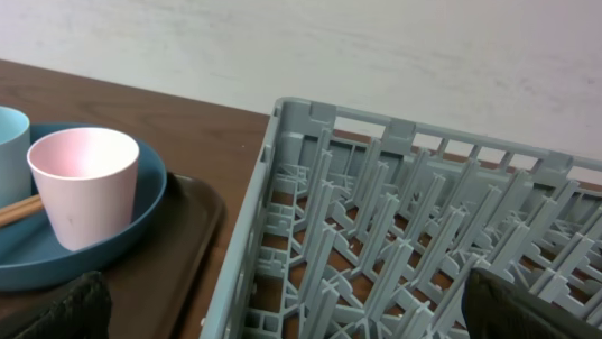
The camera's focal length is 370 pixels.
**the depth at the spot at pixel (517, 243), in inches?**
11.8 in.

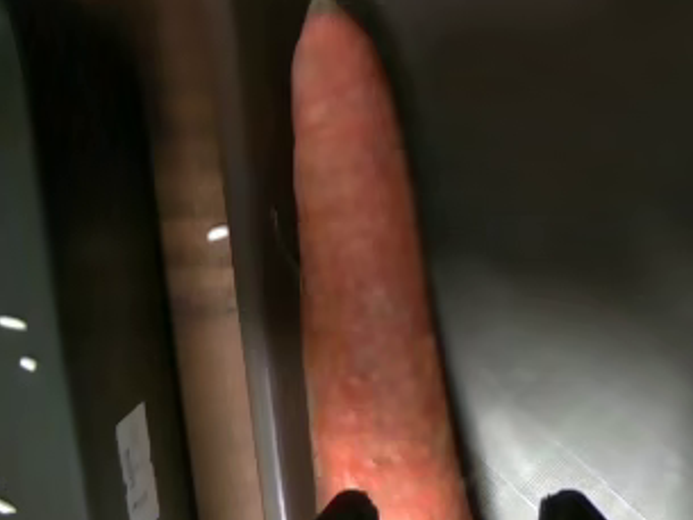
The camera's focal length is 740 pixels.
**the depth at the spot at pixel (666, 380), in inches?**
5.0 in.

